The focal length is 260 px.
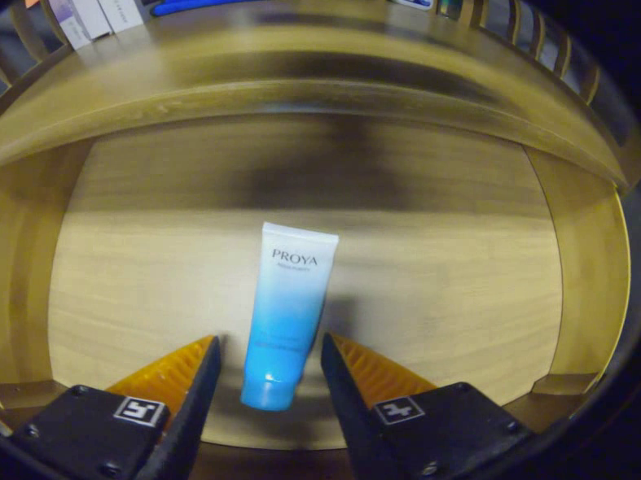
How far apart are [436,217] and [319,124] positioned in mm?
133

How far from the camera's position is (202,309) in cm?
15.1

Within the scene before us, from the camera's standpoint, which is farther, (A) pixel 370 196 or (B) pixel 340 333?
(A) pixel 370 196

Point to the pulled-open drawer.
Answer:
[6, 281]

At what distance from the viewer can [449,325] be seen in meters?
0.16

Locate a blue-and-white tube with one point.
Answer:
(284, 314)

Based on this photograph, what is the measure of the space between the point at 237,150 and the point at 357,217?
4.48 inches

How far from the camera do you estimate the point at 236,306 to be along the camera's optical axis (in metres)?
0.15

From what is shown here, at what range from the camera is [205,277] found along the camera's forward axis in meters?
0.16

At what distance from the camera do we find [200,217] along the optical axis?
172 mm

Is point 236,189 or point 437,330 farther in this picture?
point 236,189

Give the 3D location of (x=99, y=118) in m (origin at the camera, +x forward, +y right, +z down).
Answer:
(0.058, -0.076, -0.051)

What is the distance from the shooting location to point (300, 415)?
0.14 metres

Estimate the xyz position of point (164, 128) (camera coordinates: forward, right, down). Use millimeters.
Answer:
(197, -145, -124)

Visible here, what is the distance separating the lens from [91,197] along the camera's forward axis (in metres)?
0.17

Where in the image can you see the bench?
(268, 62)

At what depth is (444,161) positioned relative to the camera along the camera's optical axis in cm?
21.1

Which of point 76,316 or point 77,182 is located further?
point 77,182

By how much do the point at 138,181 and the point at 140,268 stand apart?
0.09 m

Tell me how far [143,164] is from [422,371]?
292 millimetres
